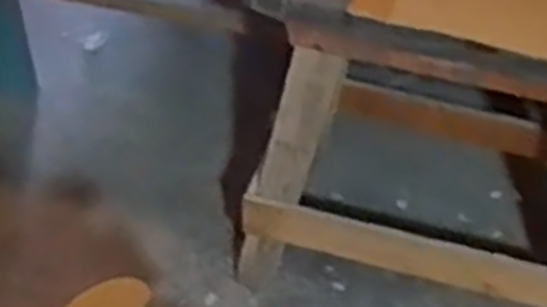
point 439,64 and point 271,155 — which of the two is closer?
point 439,64

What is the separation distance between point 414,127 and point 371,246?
0.954 ft

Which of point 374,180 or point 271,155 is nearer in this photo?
point 271,155

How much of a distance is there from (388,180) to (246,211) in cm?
37.4

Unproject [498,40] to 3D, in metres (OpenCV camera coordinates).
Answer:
(0.269, -0.136, 1.165)

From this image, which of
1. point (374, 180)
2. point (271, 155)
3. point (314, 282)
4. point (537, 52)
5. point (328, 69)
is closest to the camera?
point (537, 52)

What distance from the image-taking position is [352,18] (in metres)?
1.183

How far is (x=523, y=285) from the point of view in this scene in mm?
1509

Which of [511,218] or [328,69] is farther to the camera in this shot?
[511,218]

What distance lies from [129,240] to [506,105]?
2.343 ft

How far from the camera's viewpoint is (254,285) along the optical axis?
1.668 meters

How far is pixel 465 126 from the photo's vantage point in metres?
1.737

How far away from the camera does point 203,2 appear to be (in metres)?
1.774

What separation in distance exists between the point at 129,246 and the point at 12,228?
0.710 ft

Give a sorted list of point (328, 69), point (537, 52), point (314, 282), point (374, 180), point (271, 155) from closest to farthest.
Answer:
point (537, 52)
point (328, 69)
point (271, 155)
point (314, 282)
point (374, 180)

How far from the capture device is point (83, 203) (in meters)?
1.697

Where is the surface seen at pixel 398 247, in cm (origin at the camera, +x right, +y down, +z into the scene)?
(19.8, 14.9, 155.0)

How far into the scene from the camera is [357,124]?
5.776ft

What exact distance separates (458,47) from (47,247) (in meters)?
0.832

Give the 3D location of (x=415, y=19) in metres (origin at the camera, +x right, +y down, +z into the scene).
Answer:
(0.173, -0.163, 1.185)

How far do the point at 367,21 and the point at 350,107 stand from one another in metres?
0.568

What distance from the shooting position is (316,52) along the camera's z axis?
1.276m

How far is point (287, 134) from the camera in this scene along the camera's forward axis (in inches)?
55.24
